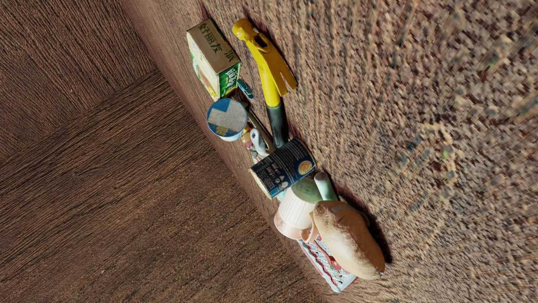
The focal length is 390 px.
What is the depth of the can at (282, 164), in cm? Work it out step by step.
Edges: (258, 184), (309, 150)
Real span ≈ 11.9 cm
Span in pixels = √((309 - 258)² + (184 - 150)²) = 61 px
Depth = focal length × real span / span in pixels = 390 × 11.9 / 61 = 76.1 cm
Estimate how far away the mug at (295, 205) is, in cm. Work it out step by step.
Edges: (305, 177), (305, 242)
Real span ≈ 13.3 cm
Span in pixels = 242 - 177 = 65 px
Depth = focal length × real span / span in pixels = 390 × 13.3 / 65 = 79.8 cm
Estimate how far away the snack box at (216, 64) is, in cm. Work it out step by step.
Edges: (188, 29), (231, 94)
Real span ≈ 17.8 cm
Span in pixels = √((231 - 188)² + (94 - 29)²) = 78 px
Depth = focal length × real span / span in pixels = 390 × 17.8 / 78 = 89.0 cm
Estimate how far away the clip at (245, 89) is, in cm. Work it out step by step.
Edges: (237, 79), (253, 98)
Real span ≈ 5.5 cm
Span in pixels = √((253 - 237)² + (98 - 79)²) = 25 px
Depth = focal length × real span / span in pixels = 390 × 5.5 / 25 = 85.8 cm
